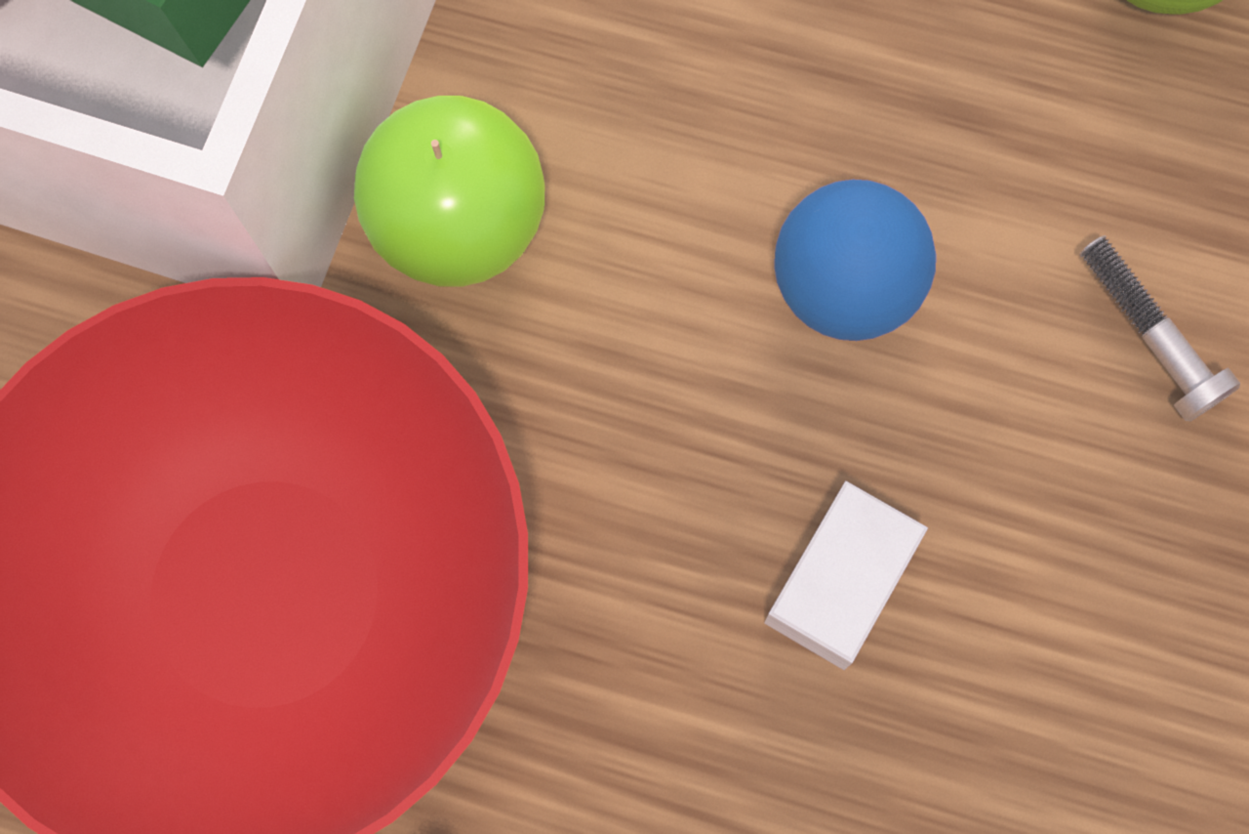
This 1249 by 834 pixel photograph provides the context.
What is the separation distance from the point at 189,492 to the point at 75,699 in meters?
0.08

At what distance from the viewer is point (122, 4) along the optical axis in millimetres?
556

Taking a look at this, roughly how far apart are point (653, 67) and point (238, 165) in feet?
0.64

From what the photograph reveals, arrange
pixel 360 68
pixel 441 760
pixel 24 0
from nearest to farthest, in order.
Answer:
pixel 441 760, pixel 360 68, pixel 24 0

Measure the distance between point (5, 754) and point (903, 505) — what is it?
1.027 ft

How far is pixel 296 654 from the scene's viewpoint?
1.850 feet

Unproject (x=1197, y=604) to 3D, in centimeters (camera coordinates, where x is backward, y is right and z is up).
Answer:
(-56.6, 20.1, -6.6)

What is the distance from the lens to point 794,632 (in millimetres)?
548

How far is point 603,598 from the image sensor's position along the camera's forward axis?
0.57 m

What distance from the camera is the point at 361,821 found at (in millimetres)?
504

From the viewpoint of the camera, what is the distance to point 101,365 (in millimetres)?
552

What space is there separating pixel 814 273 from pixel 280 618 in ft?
0.73

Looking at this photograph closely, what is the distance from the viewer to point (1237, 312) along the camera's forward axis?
0.59m

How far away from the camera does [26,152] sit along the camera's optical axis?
1.669ft

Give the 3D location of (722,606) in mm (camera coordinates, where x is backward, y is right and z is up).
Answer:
(-569, 35, -67)

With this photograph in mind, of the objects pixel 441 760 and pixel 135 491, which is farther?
pixel 135 491

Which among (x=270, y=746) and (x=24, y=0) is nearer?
(x=270, y=746)
